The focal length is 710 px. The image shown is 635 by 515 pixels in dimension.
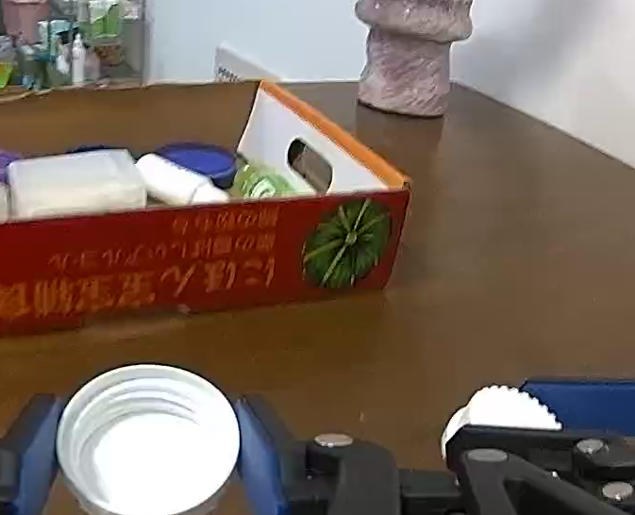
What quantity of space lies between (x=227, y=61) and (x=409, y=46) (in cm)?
98.5

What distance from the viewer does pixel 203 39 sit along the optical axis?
5.833ft

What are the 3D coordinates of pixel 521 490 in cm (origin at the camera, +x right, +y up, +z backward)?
(3.0, -3.2, -9.4)

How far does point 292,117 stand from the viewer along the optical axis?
52.7 cm

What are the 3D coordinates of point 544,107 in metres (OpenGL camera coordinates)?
(0.305, 0.190, -0.880)

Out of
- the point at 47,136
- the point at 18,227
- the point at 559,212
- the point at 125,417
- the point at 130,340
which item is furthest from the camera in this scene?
the point at 559,212

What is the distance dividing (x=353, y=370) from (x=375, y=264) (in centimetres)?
8.2

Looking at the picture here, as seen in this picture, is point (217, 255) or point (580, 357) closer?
point (217, 255)

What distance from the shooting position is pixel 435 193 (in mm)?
594

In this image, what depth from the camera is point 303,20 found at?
1.381 meters

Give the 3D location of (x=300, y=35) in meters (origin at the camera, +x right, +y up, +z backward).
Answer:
(-0.023, 0.451, -1.396)

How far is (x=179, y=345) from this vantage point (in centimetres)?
35.7

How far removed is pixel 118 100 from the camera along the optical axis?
520 mm

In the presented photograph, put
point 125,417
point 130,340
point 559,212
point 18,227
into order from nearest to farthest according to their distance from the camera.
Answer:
1. point 125,417
2. point 18,227
3. point 130,340
4. point 559,212

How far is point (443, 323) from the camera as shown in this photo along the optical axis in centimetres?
41.7

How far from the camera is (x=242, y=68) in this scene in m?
1.596

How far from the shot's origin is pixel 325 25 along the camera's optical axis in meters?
1.311

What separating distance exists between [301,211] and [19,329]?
16.1cm

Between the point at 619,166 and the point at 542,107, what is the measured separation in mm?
164

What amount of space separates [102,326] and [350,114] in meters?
0.474

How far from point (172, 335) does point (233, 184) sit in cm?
19.2

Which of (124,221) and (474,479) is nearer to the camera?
(474,479)
